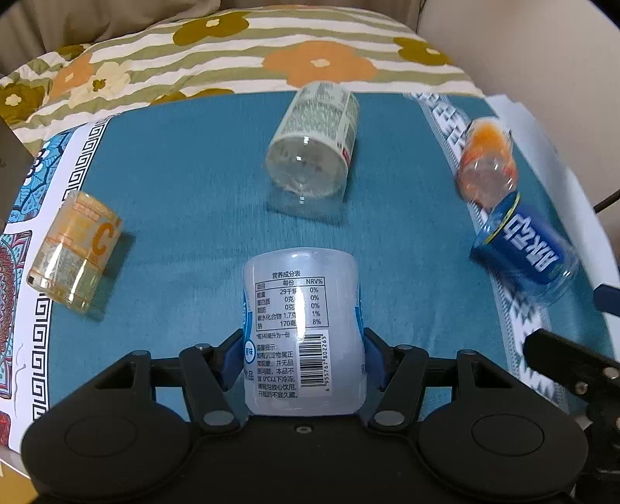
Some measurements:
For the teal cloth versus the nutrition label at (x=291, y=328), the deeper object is the teal cloth.
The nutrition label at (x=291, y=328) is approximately 0.030 meters in width.
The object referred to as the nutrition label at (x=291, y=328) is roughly 0.052 meters long.
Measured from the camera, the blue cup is 0.173 meters away.
